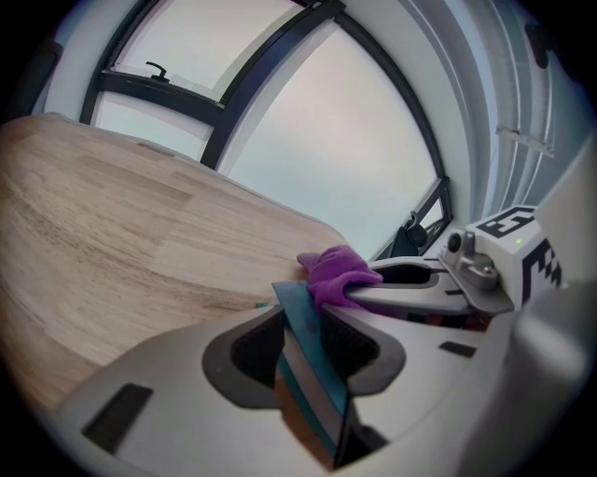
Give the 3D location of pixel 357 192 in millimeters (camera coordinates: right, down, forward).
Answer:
(406, -312, 907)

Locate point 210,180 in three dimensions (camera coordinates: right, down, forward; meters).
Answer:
(-0.199, -0.128, 0.273)

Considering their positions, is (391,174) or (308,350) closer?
(308,350)

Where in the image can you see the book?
(313,373)

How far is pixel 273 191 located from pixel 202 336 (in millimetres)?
807

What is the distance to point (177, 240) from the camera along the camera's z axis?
0.121m

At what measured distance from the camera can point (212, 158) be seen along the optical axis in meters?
0.512

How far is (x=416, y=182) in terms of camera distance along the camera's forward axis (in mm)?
956

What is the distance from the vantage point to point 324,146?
2.262ft

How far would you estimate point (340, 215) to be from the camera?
0.992m

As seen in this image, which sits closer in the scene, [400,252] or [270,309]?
[270,309]

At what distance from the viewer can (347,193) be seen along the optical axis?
2.938 ft

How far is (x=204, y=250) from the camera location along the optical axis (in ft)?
0.448

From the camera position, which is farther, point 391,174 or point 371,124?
point 391,174

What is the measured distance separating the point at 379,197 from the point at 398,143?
0.411 meters

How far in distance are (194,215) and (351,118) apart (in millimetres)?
885

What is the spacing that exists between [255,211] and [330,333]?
256mm

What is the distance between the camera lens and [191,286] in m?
0.099
